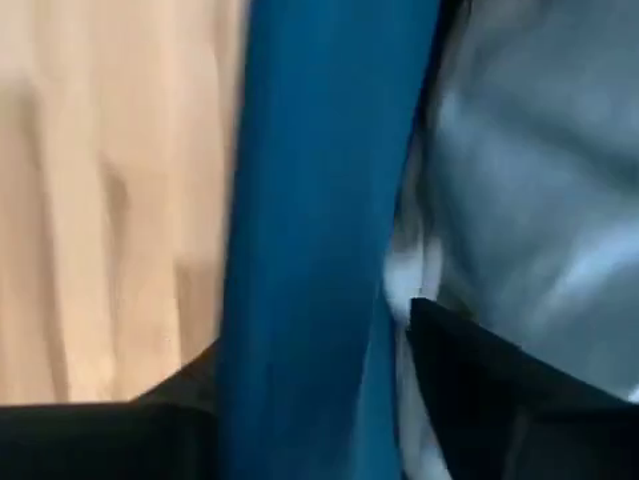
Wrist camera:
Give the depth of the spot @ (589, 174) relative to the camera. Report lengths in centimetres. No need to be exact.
Close to 12 centimetres.
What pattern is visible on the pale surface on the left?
Wood-like strips in varying light brown tones
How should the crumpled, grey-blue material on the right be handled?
Grip gently to avoid tearing it.
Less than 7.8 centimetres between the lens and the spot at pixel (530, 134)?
no
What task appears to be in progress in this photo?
The gripper appears to be working close to some soft, crumpled material, but the exact task is unclear.
